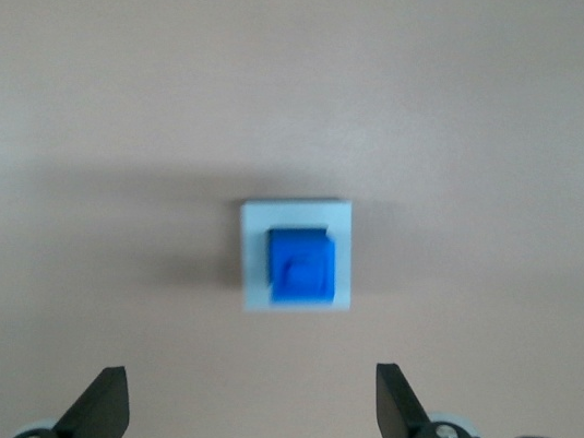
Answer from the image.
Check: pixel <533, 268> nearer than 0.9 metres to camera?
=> Yep
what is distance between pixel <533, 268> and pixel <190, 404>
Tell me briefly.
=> roughly 0.388 metres
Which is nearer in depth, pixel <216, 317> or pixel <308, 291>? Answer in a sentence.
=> Pixel <308, 291> is closer to the camera.
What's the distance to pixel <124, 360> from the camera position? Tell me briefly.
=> Close to 0.438 metres.
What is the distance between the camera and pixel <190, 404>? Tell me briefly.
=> Looks like 0.442 metres.
